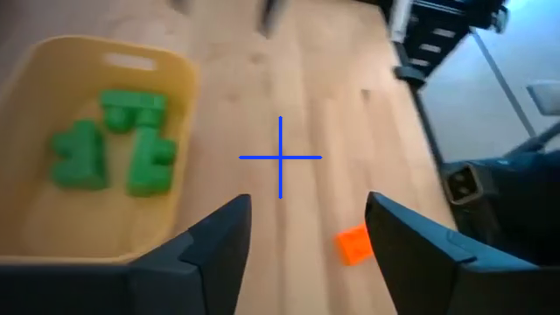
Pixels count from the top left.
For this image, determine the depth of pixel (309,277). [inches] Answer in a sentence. Pixel (309,277) sits 11.5in from the camera.
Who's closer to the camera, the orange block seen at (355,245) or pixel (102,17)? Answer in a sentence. From the camera's viewpoint, the closer of the orange block seen at (355,245) and pixel (102,17) is the orange block seen at (355,245).
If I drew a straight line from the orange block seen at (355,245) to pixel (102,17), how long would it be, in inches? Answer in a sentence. As the crow flies, the orange block seen at (355,245) to pixel (102,17) is 17.8in.
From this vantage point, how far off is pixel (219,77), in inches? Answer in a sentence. The camera sees pixel (219,77) at a depth of 15.4in.
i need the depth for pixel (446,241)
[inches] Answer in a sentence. The estimated depth of pixel (446,241) from the camera is 2.6in.
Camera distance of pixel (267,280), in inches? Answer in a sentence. From where the picture was taken, pixel (267,280) is about 11.1in away.
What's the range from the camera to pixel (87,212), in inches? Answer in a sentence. The picture puts pixel (87,212) at a depth of 10.5in.
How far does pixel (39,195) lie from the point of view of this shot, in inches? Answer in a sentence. The depth of pixel (39,195) is 10.3in.
